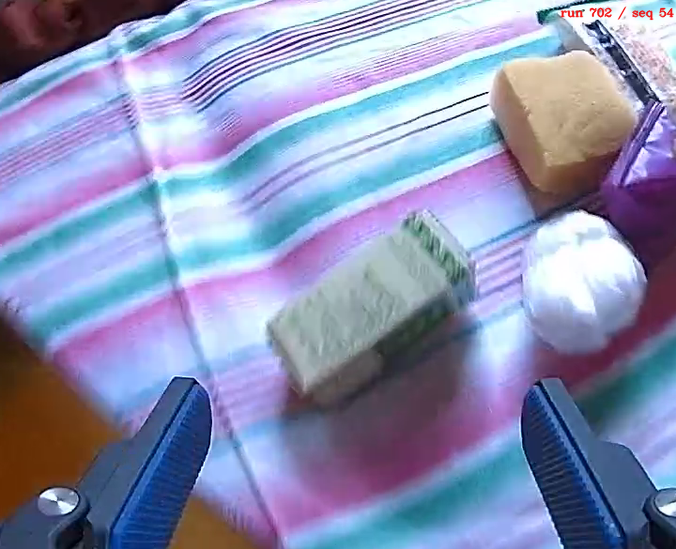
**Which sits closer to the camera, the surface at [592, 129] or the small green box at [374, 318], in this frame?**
small green box at [374, 318]

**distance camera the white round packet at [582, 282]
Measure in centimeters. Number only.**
17.8

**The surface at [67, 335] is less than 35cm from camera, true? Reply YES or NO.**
YES

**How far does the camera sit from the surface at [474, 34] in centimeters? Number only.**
30.5

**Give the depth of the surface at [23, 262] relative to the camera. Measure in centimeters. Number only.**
25.7

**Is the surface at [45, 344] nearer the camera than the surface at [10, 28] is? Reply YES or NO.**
YES

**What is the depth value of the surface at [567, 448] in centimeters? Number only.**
9.0

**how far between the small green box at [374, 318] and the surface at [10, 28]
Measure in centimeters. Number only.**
39.3

